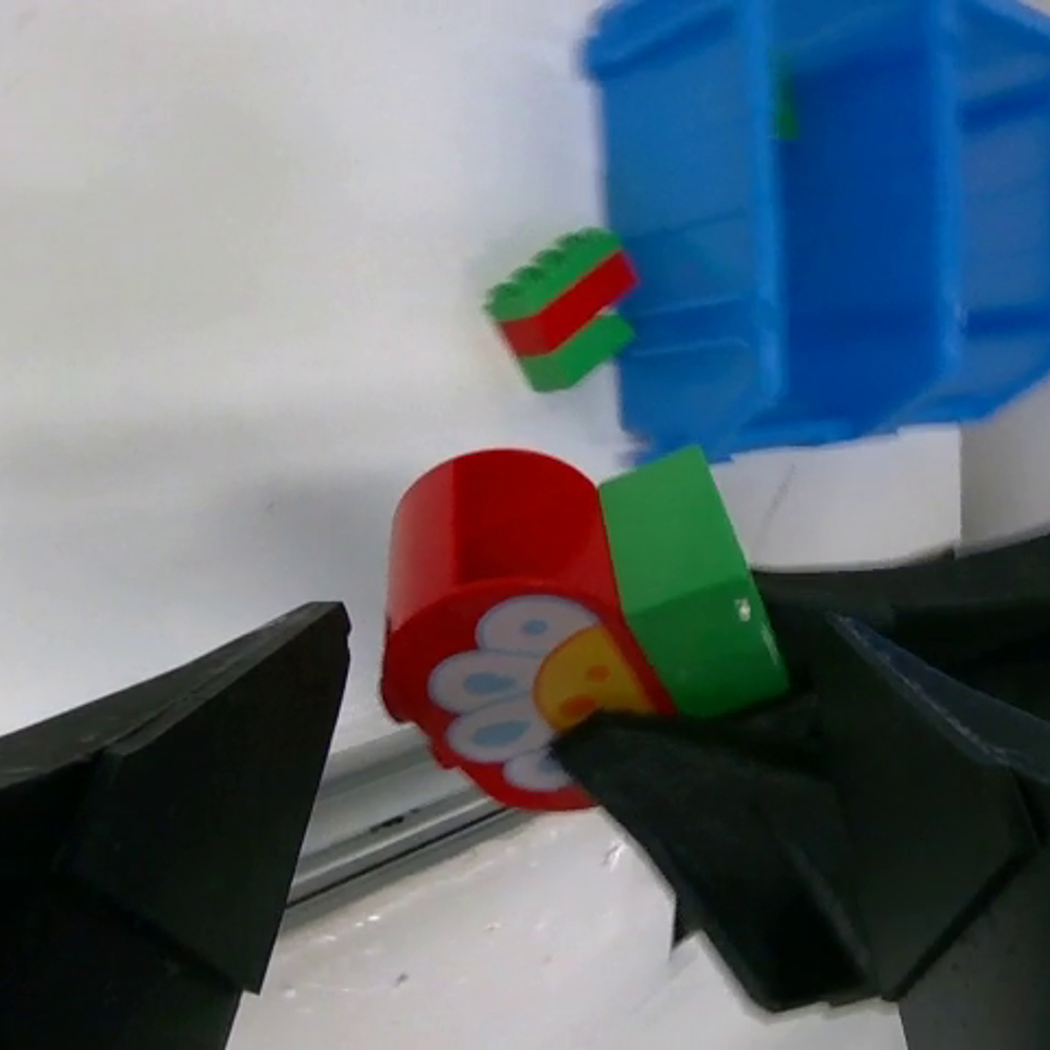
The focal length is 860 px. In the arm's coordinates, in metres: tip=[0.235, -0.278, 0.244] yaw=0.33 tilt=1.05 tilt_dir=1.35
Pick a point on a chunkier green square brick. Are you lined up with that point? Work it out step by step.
Chunkier green square brick: pixel (690, 600)
Where the gripper would land if lowered straight down: (575, 628)
Error right in the picture ~ -0.002 m
Error up in the picture ~ 0.008 m
Picture right, in the arm's axes = (cos(yaw), sin(yaw)) = (cos(0.33), sin(0.33)) = (0.946, 0.324)
Picture up, in the arm's axes = (-sin(yaw), cos(yaw)) = (-0.324, 0.946)
Move = error right * picture right + error up * picture up = -0.002 * (0.946, 0.324) + 0.008 * (-0.324, 0.946) = (-0.004, 0.007) m
Target = tip + move = (0.235, -0.278) + (-0.004, 0.007) = (0.231, -0.271) m
Length of the move = sqrt((-0.004)**2 + 0.007**2) = 0.008 m
Lined up (within 0.02 m)? 0.008 < 0.02, so yes
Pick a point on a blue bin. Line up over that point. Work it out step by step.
Blue bin: pixel (856, 274)
Where the gripper would land if lowered straight down: (575, 628)
Error right in the picture ~ 0.330 m
Error up in the picture ~ 0.143 m
Picture right, in the arm's axes = (cos(yaw), sin(yaw)) = (cos(0.33), sin(0.33)) = (0.946, 0.324)
Picture up, in the arm's axes = (-sin(yaw), cos(yaw)) = (-0.324, 0.946)
Move = error right * picture right + error up * picture up = 0.330 * (0.946, 0.324) + 0.143 * (-0.324, 0.946) = (0.266, 0.242) m
Target = tip + move = (0.235, -0.278) + (0.266, 0.242) = (0.501, -0.036) m
Length of the move = sqrt(0.266**2 + 0.242**2) = 0.360 m
Lined up before the move (within 0.02 m)? 0.360 >= 0.02, so no
